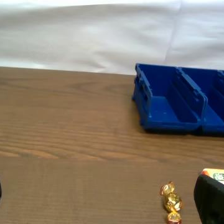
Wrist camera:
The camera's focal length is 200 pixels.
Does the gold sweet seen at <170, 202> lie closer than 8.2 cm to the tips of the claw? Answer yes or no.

No.

